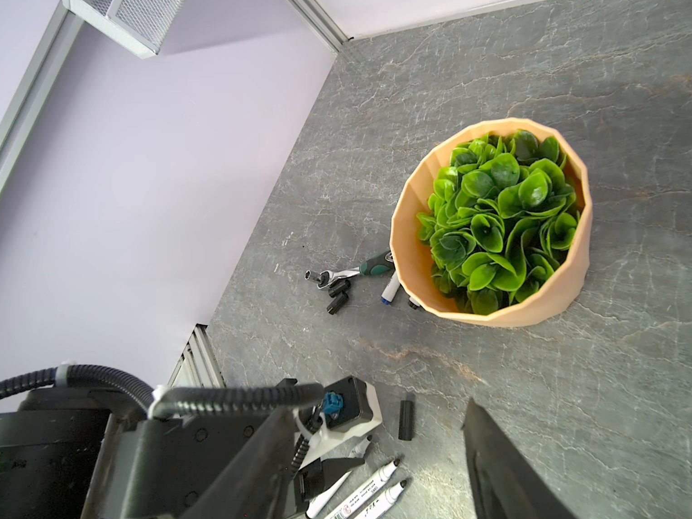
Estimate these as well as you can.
93cm: is point 239,17 farther than that from the camera? -> No
20cm: is point 426,124 farther than that from the camera? -> Yes
40cm: is point 273,312 farther than that from the camera? -> Yes
32cm: is point 264,140 farther than that from the camera? -> Yes
30cm: is point 363,215 farther than that from the camera? -> Yes
50cm: is point 231,154 farther than that from the camera? -> Yes
